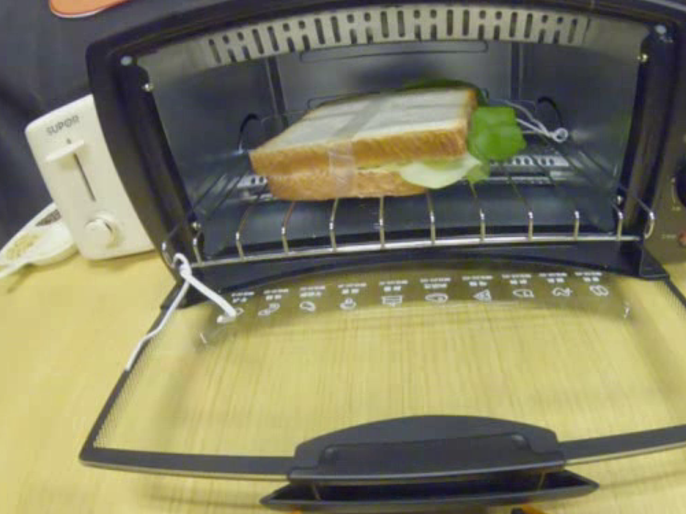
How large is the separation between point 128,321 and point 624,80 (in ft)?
1.070

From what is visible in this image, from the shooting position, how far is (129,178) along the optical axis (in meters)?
0.218

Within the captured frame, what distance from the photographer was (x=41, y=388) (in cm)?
22.7

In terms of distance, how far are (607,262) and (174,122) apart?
0.251m

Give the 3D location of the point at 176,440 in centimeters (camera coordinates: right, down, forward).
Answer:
(-7.8, 8.9, 17.7)

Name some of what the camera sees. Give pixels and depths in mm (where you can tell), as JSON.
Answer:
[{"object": "white pop-up toaster", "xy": [80, 176], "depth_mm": 292}, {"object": "wire rack", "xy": [402, 224]}, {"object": "sandwich", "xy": [375, 147]}, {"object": "door handle", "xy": [424, 455]}]

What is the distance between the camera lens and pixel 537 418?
15.9 centimetres

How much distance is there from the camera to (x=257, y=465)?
5.00 inches

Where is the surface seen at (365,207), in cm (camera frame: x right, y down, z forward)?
(1.1, -3.1, 24.1)

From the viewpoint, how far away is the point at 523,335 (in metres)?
0.201

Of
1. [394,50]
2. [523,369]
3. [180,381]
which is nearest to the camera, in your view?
[523,369]

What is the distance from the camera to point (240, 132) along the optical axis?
329 millimetres

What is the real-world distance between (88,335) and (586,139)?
1.135 ft

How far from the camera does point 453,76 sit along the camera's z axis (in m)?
0.398

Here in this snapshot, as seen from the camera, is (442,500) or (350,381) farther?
(350,381)

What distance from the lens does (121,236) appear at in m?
0.322

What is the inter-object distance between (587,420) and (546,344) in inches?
1.96

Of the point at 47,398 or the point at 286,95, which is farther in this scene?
the point at 286,95
